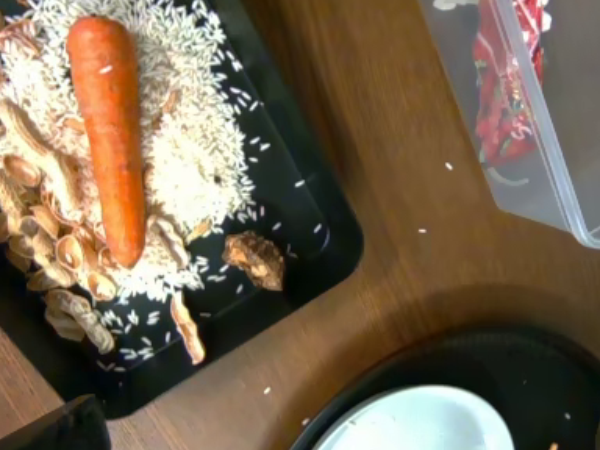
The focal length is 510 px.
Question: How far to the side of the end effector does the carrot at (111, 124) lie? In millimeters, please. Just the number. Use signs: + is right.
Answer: -127

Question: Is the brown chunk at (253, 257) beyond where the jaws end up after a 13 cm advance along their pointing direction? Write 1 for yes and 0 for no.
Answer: 1

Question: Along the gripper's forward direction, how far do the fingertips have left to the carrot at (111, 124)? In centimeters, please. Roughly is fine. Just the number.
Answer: 19

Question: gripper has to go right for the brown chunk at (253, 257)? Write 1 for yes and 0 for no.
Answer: 0

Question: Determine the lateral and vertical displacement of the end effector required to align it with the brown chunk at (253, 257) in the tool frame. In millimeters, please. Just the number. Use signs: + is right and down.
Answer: (-62, 71)

